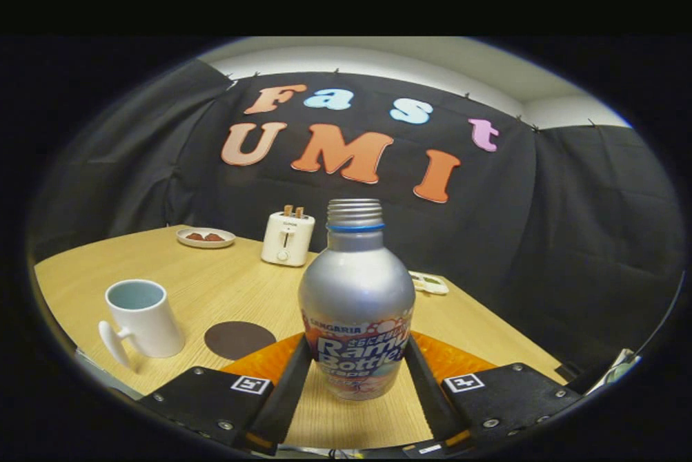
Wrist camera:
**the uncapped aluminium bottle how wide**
6.3 centimeters.

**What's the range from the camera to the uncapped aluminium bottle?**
10.2 centimeters.

